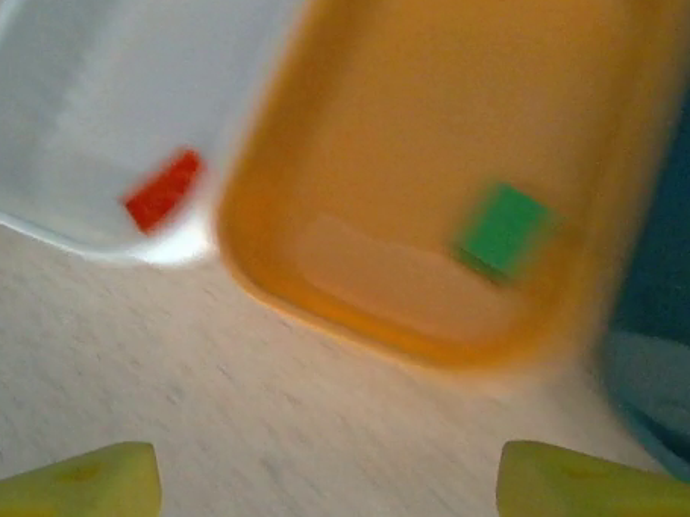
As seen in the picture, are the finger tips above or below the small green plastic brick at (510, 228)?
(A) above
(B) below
B
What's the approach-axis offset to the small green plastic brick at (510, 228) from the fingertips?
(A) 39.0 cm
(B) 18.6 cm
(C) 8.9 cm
B
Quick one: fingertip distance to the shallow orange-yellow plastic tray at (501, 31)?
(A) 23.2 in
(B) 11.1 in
B
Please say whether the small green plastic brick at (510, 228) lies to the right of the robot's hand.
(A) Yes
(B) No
A
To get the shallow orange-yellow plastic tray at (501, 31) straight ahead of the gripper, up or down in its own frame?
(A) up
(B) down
A
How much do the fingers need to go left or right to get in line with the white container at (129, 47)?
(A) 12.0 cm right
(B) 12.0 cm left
B
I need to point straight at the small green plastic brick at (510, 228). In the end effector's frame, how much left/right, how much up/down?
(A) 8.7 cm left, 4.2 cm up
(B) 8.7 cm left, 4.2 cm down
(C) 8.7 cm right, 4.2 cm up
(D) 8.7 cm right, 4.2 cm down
D
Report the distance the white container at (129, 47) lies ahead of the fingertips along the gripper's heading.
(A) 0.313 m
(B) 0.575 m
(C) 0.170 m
A
